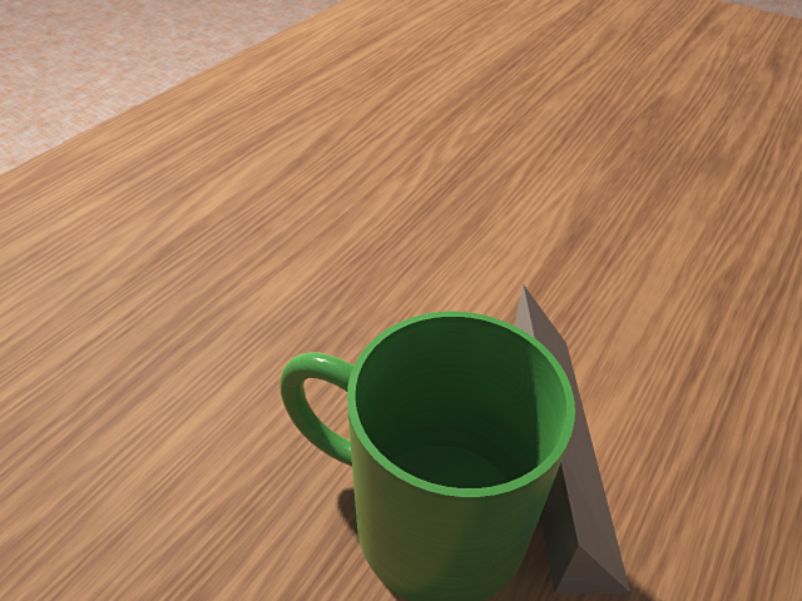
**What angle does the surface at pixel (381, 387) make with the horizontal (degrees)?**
Roughly 90°

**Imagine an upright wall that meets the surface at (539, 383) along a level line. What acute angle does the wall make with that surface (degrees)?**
Roughly 0°

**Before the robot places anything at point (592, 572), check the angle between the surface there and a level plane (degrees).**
Roughly 90°

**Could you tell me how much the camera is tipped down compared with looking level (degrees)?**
Roughly 45°

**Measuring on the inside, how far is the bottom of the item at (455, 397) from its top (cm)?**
Roughly 8.9 cm

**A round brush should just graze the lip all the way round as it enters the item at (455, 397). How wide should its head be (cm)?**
Roughly 7.2 cm

